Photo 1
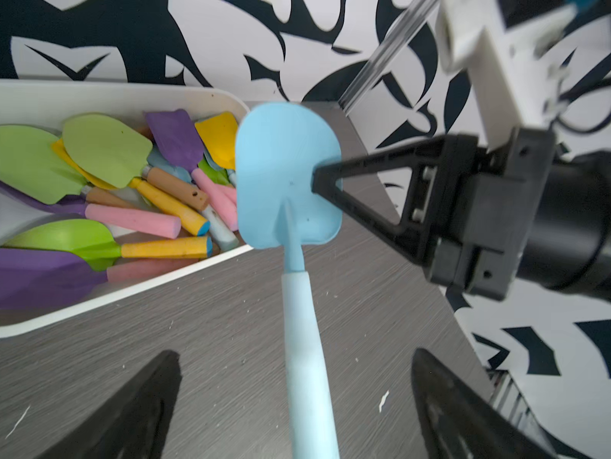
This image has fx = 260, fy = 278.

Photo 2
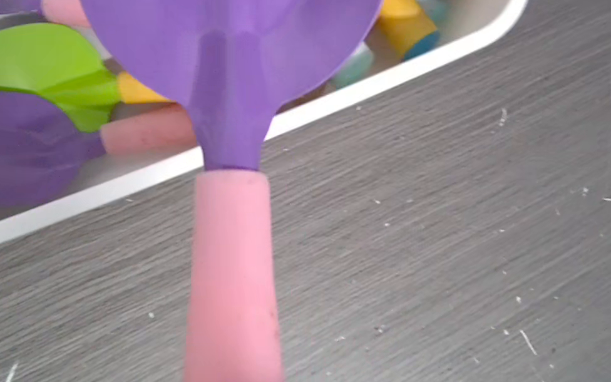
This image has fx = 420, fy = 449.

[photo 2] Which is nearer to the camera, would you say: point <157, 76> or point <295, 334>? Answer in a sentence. That's point <157, 76>.
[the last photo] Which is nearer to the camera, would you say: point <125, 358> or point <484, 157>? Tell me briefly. Point <125, 358>, it seems.
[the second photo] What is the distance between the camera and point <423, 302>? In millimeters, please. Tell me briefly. Roughly 279 millimeters.
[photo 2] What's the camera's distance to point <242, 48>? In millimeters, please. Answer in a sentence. Point <242, 48> sits about 105 millimeters away.
